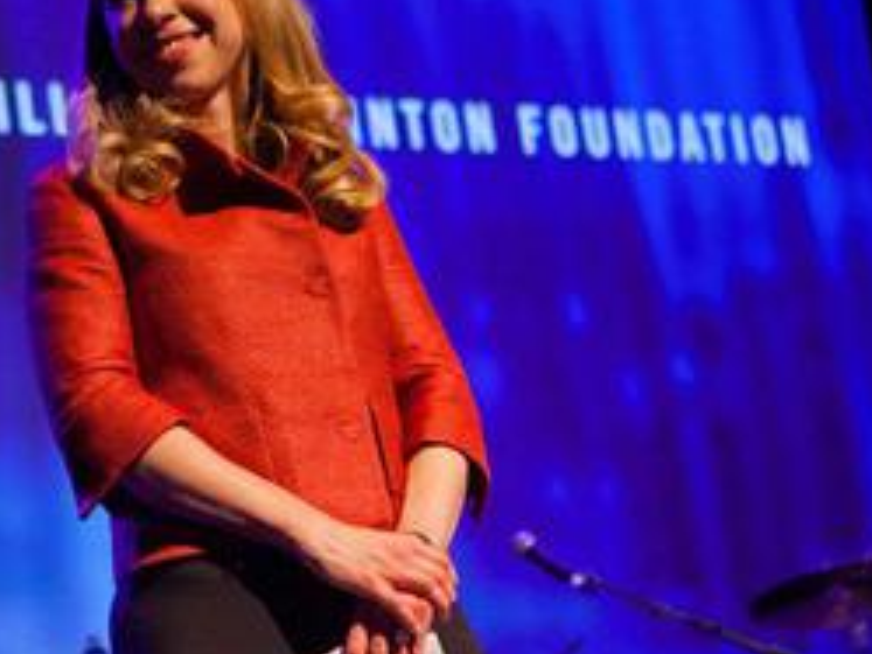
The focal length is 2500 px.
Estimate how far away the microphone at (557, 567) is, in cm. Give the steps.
Edges: (511, 537), (596, 593)
True size across the view ≈ 18.5 cm
Size in the image = sqrt((596 - 511)^2 + (593 - 537)^2) = 102 px
Depth = focal length * true size / size in the image = 2500 * 18.5 / 102 = 453.4 cm
